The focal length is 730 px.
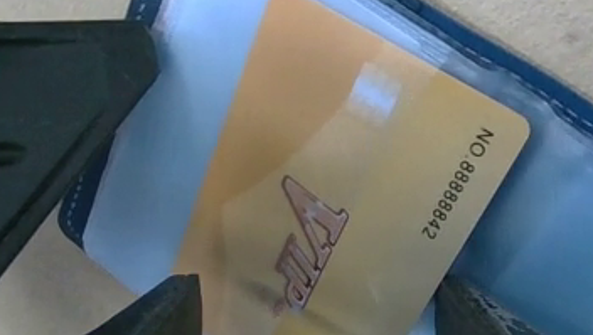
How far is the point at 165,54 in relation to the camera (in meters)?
0.16

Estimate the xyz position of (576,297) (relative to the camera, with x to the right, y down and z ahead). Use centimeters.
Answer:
(5.3, 2.5, 13.6)

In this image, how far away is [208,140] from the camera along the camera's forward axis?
0.16 m

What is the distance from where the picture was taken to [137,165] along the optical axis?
0.17 m

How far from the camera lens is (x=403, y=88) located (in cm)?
13.5

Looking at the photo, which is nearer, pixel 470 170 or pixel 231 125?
pixel 470 170

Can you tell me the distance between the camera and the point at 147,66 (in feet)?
0.49

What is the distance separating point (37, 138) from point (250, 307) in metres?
0.06

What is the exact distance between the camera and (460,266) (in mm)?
145

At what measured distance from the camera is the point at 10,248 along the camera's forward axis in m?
0.13

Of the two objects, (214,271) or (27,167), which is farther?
(214,271)

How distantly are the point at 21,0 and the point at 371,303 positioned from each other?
112 mm

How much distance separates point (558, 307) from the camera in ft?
0.45

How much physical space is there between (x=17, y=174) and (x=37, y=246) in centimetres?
8.1

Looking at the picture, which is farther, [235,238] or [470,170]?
[235,238]

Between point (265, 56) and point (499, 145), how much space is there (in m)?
0.05

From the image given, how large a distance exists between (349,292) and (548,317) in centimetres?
4.0

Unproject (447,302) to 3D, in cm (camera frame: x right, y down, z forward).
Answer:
(2.6, 2.4, 12.7)

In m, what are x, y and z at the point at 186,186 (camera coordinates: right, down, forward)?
(-0.025, 0.004, 0.167)

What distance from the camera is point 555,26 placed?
0.417ft

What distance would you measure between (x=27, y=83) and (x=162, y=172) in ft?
0.14
